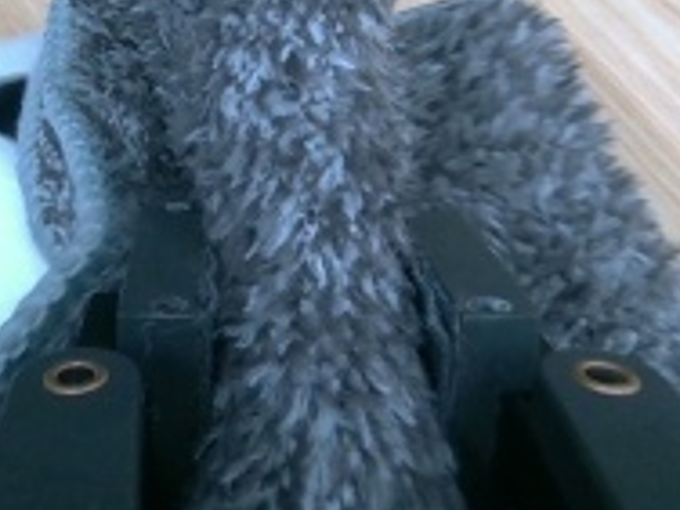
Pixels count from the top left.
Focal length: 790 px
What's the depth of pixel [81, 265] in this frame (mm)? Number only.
90

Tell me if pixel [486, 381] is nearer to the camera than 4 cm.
No

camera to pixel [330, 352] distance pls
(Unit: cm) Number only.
7.8

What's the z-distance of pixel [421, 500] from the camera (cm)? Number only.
7.5

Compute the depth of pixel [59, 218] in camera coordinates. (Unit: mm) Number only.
93

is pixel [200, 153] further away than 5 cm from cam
Yes

